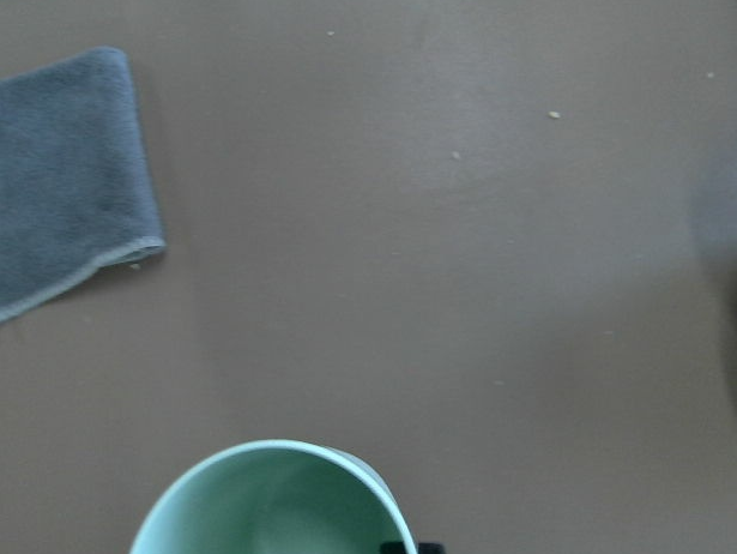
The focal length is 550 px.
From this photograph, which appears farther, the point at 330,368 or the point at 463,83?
the point at 463,83

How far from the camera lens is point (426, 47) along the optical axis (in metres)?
0.308

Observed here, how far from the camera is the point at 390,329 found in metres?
0.279

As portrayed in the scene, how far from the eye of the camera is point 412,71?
0.305 metres

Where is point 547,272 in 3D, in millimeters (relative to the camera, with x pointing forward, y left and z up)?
(280, -90, 2)

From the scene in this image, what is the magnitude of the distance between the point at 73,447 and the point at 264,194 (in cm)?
16.0

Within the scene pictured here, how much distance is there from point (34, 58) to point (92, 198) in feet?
0.346

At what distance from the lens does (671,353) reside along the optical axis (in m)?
0.269

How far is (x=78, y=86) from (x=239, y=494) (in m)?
0.235

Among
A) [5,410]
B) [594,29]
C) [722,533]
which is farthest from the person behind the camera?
[594,29]

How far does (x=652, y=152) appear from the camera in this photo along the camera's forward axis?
288mm

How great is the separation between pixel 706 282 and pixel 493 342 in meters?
0.109

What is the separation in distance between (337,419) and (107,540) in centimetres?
12.5

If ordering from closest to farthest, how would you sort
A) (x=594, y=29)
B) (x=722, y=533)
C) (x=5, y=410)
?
(x=722, y=533), (x=5, y=410), (x=594, y=29)

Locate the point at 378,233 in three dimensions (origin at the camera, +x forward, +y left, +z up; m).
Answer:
(0.289, -0.005, 0.023)

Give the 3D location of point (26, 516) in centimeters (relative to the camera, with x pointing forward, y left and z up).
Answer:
(27.2, 16.9, -11.8)

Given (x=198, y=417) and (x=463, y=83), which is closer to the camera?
(x=198, y=417)

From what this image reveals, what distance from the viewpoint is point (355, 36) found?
0.311 m

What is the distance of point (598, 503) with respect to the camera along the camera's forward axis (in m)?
0.258

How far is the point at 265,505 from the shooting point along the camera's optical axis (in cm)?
22.7

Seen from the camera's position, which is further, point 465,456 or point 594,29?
point 594,29

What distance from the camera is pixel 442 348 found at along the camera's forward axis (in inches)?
10.85
